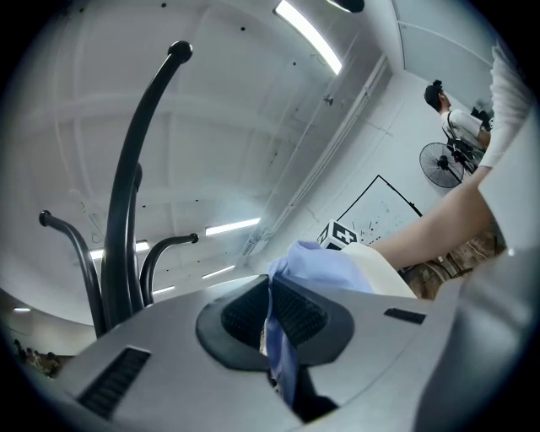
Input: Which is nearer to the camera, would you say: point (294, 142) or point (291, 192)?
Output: Point (294, 142)
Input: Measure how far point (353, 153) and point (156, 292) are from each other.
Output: 6.12 metres
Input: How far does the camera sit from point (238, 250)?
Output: 4.89 metres
